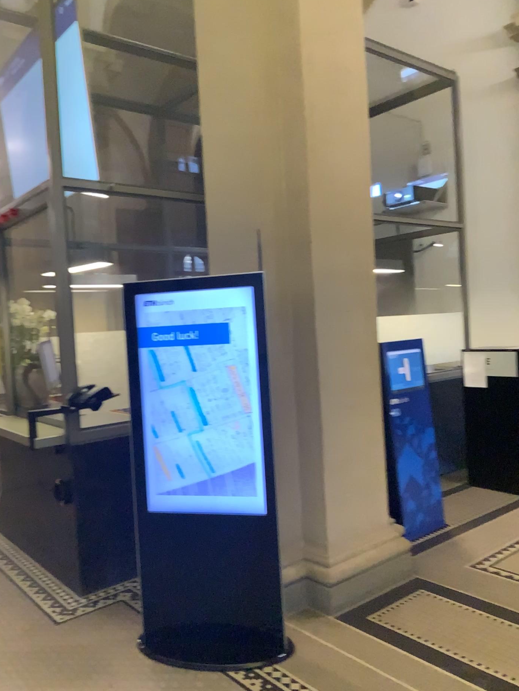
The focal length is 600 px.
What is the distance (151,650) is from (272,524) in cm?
84

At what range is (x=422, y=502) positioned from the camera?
4.23 meters

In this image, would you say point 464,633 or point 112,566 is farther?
point 112,566

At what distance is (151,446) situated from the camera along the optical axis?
3.01 metres

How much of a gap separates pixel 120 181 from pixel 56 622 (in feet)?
9.14

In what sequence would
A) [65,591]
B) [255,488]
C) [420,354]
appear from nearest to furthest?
[255,488] < [65,591] < [420,354]

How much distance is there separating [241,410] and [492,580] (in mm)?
1884

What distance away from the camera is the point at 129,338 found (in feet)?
10.2

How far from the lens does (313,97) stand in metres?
3.27

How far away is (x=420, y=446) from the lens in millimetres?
4229

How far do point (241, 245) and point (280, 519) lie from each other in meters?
1.56

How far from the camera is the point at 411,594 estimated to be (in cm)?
332

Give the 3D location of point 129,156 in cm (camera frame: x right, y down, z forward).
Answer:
(-91, -132, 415)

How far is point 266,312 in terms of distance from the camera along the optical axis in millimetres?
3297

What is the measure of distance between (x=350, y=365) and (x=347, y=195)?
3.22ft

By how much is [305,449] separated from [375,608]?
904 mm

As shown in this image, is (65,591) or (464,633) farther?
(65,591)

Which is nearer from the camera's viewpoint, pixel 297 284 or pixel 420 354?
pixel 297 284

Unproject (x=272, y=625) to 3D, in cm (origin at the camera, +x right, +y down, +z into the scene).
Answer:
(6, 133, 284)

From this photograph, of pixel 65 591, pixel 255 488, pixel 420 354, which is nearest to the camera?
pixel 255 488

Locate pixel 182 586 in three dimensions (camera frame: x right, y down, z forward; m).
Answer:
(-0.38, 1.19, 2.95)

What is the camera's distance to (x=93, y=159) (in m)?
3.81

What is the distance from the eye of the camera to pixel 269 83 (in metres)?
3.35
